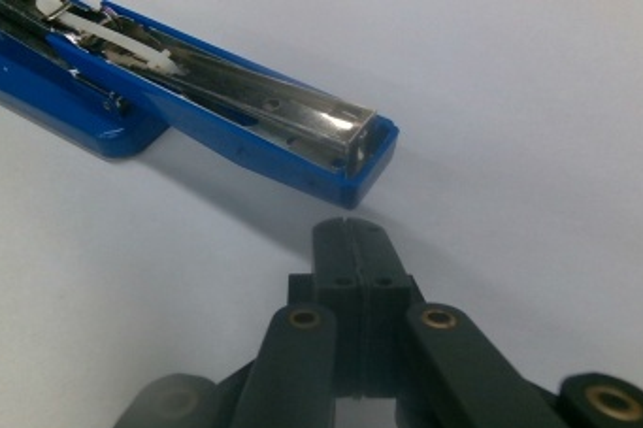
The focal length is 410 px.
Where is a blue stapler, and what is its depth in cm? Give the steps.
Position in the image: (97, 70)
Edges: (118, 158), (171, 29)
Span in pixels = sqrt((171 - 118)^2 + (158 - 29)^2) = 139 px
Actual span ≈ 4.7 cm
Depth = focal length * actual span / span in pixels = 410 * 4.7 / 139 = 13.9 cm
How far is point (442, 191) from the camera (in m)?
0.136
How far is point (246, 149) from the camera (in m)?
0.111
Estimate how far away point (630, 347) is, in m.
0.110
